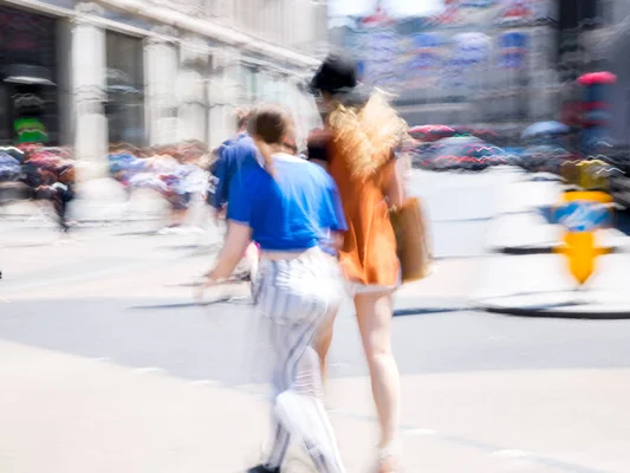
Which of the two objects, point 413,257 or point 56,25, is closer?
point 413,257

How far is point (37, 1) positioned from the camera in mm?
29622

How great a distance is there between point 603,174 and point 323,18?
53405 mm

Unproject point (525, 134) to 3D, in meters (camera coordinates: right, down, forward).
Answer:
(13.22, -6.42, 68.35)

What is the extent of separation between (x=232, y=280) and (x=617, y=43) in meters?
13.7

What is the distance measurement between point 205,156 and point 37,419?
12470 mm

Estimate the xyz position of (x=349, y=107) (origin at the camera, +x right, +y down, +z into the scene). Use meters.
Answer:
(0.14, -0.53, 4.49)

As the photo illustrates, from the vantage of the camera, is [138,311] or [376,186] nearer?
[376,186]

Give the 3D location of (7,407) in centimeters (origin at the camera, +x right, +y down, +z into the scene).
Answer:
(-179, 99, 634)

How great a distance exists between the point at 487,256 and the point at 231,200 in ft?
37.8

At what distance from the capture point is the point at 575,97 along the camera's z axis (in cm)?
3071

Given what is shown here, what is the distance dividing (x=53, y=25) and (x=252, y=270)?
25997 mm

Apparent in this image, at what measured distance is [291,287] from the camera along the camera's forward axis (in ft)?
13.8

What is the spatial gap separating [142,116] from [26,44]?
24.3 feet

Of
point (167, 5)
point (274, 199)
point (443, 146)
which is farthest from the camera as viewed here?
point (443, 146)

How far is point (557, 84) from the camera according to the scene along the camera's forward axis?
75785 millimetres

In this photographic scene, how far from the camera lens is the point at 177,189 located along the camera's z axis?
20.2 m

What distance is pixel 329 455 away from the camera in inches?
163

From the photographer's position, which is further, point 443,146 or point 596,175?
point 443,146

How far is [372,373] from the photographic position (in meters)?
4.61

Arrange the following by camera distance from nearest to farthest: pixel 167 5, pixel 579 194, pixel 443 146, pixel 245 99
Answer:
pixel 579 194 → pixel 167 5 → pixel 245 99 → pixel 443 146

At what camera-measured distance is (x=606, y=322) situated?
31.0 feet

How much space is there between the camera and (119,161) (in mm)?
32166
